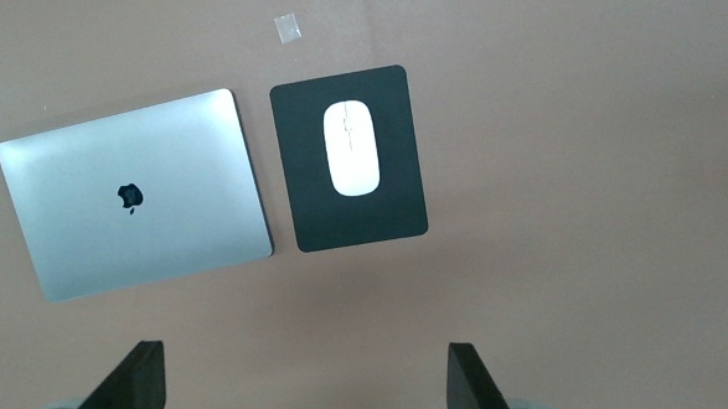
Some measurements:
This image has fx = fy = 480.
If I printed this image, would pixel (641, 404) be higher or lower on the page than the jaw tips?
lower

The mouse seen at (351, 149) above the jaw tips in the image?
yes

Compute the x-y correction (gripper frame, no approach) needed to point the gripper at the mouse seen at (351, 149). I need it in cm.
right 3 centimetres, up 5 centimetres

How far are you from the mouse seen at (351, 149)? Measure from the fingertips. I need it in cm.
42 centimetres

